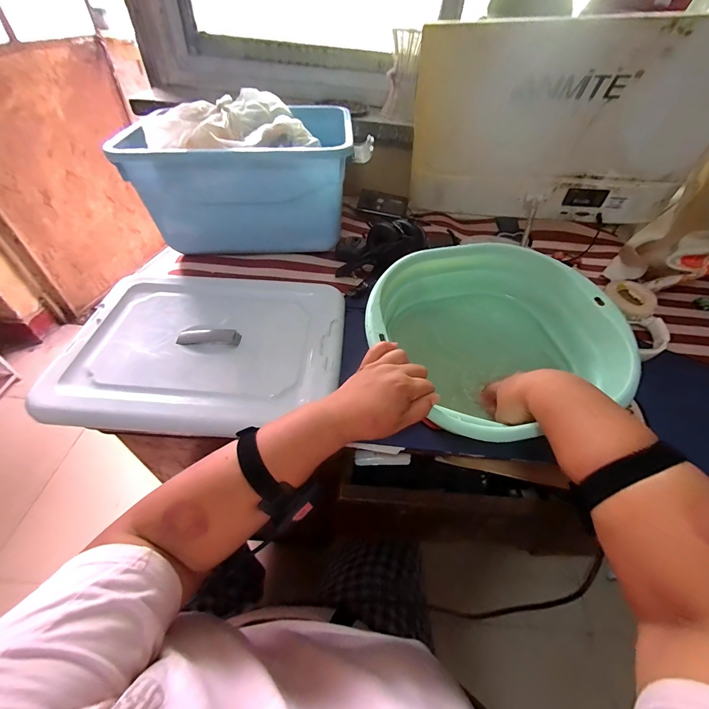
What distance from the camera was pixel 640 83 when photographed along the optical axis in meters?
0.545

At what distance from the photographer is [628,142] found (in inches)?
23.85

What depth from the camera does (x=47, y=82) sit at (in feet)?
4.225

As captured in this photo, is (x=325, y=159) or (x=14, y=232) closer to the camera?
(x=325, y=159)

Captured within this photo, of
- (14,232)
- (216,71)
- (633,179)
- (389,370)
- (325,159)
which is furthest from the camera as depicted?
(14,232)

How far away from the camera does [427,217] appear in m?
0.874

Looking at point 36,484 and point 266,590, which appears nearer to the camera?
point 266,590

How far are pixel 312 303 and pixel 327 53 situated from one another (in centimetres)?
72.0

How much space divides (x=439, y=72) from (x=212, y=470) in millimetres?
748

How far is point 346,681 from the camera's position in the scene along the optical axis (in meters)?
0.287

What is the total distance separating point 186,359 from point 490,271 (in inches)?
20.17

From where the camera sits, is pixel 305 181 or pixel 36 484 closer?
pixel 305 181

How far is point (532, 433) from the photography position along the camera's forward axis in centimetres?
36.6

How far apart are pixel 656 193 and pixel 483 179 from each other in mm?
329

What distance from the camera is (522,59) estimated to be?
0.569 meters

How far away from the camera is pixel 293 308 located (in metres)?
0.592

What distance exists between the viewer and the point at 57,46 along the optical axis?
130.3 centimetres

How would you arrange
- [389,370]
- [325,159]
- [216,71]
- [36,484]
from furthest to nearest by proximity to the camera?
[36,484]
[216,71]
[325,159]
[389,370]

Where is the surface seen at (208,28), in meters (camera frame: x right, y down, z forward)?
(-0.373, -0.836, 0.847)

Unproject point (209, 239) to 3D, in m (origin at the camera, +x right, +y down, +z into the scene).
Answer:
(-0.321, -0.255, 0.731)

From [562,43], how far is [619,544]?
727 mm

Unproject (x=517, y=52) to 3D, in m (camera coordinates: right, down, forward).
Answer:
(0.278, -0.515, 0.565)

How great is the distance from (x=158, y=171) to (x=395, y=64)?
0.599 m
